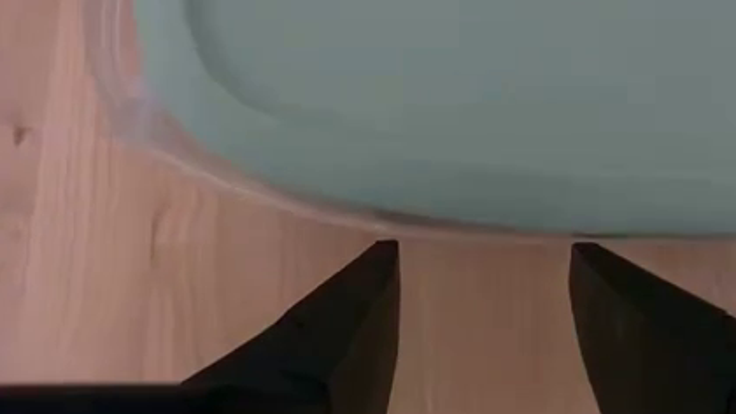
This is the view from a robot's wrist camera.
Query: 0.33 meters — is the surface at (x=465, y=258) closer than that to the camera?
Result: Yes
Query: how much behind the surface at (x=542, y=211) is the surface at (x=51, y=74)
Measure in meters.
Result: 0.047 meters
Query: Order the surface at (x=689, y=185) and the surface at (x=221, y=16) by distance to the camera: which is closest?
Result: The surface at (x=689, y=185)
